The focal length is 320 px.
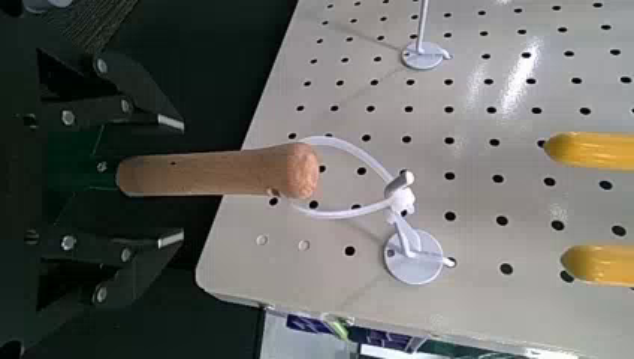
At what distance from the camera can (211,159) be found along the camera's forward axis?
0.122 metres

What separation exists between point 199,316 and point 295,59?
23.3 cm

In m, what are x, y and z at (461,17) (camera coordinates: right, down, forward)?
(0.129, -0.149, 0.290)

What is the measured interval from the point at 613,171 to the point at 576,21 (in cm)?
14.5

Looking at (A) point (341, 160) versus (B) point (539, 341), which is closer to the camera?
(B) point (539, 341)

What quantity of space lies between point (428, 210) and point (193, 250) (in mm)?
169

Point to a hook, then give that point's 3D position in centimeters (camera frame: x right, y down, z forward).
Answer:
(413, 258), at (5.4, 4.4, 18.5)

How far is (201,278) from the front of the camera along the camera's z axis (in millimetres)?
206

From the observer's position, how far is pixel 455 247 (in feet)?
0.612

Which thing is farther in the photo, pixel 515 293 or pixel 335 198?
pixel 335 198

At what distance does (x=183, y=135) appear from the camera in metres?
0.311

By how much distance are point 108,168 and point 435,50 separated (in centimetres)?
25.2

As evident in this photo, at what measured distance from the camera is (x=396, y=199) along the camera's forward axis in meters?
0.111

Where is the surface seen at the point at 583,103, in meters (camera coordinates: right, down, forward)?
(0.182, -0.053, 0.220)

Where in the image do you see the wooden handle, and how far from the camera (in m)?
(217, 174), 0.119 m

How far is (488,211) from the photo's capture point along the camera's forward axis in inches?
7.64

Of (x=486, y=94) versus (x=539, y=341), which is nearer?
(x=539, y=341)

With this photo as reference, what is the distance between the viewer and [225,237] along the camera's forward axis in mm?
218

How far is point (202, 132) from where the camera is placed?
30.9cm
